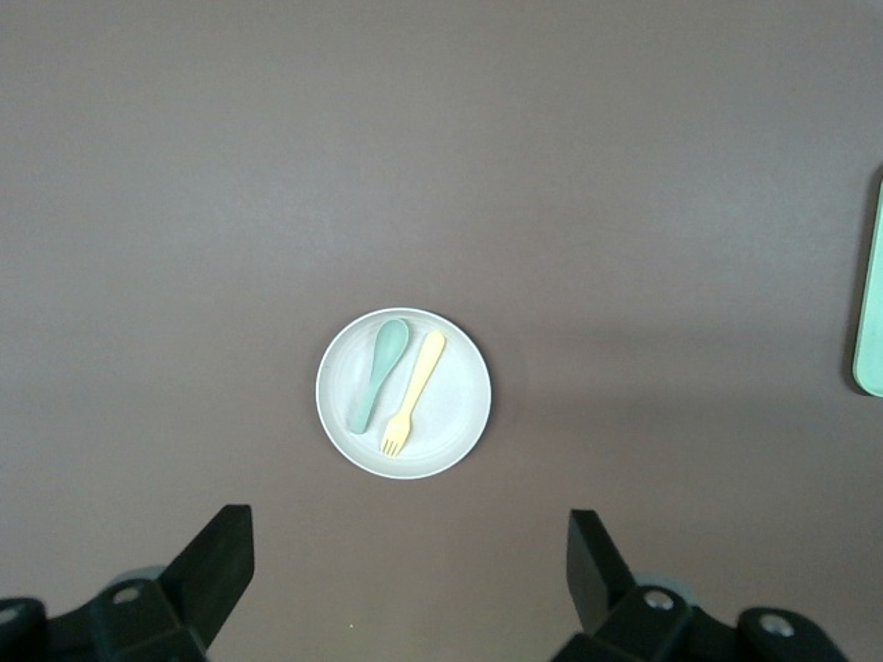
What is the distance between the camera and the spoon?
60.7 cm
Can I get the width of the plate at (449,419)?
19.9 cm
For this image, determine the depth of the fork.
62.4 cm
